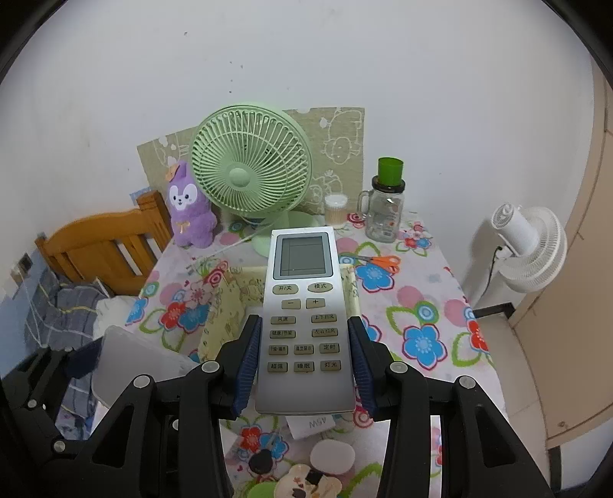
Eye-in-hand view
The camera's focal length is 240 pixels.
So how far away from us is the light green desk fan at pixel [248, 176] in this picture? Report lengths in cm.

33.4 centimetres

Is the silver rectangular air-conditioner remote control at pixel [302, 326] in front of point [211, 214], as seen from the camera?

yes

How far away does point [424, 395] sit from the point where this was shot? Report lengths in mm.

59 millimetres

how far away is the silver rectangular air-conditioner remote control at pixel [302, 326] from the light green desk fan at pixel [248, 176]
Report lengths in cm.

28.7 centimetres

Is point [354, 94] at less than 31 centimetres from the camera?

no

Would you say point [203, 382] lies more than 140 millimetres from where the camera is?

no

